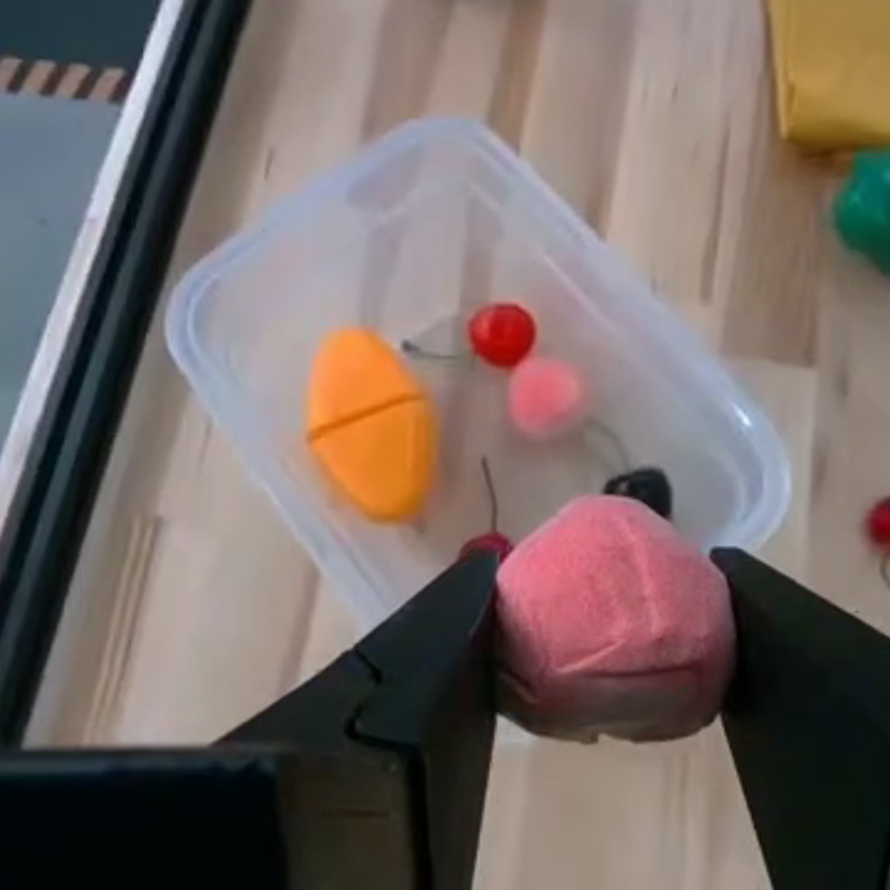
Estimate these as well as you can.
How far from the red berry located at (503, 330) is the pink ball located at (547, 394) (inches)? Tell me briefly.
Around 1.5 inches, point to point.
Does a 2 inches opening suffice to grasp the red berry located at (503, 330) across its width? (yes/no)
Yes.
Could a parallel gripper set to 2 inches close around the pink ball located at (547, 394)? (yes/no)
Yes.
